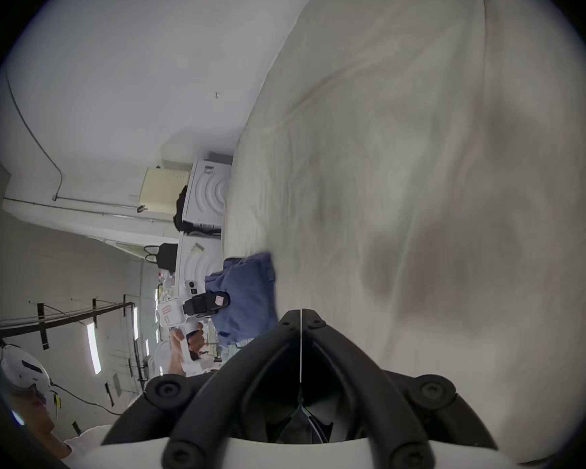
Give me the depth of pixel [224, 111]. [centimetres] 111.5 cm
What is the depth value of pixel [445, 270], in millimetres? 92 mm
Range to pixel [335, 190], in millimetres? 201 mm
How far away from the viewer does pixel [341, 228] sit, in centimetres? 18.8 cm
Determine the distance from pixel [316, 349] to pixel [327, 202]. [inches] 6.6 in
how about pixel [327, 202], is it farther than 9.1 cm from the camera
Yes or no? Yes
